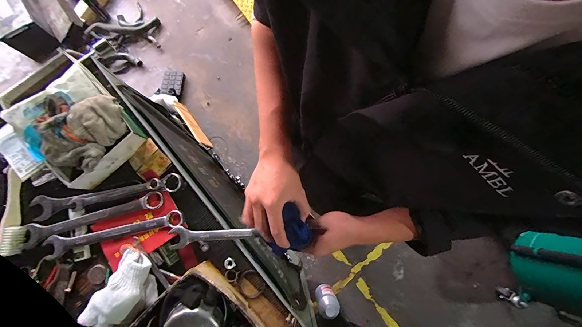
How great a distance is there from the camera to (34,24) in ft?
4.87

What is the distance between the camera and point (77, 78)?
17.53 inches

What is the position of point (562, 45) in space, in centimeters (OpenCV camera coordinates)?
(14.3, -6.2, 13.2)

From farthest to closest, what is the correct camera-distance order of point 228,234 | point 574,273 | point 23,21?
point 23,21
point 574,273
point 228,234

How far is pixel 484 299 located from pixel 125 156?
68.61 inches

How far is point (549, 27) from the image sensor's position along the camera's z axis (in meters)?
0.13

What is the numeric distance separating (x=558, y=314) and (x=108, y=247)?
1.82 m

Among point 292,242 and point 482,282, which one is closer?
point 292,242

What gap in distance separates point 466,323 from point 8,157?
6.386ft

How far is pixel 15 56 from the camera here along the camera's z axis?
5.418 feet

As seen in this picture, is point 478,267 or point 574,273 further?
point 478,267

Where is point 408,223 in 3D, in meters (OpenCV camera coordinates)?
(0.179, 0.091, 0.379)

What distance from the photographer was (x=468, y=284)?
134.0cm

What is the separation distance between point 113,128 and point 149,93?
51.13 inches

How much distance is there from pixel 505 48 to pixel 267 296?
1.456 feet

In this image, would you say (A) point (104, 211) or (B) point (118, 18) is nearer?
(A) point (104, 211)

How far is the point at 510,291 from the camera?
1.26 meters

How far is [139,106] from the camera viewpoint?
51.5 centimetres

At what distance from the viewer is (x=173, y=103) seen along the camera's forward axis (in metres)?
1.33

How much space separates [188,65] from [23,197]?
1344 millimetres

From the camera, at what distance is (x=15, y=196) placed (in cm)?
45.0

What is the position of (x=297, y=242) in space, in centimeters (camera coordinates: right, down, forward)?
(1.0, 12.0, 38.0)

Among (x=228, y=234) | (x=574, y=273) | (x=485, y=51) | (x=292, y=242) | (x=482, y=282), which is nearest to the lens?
(x=485, y=51)
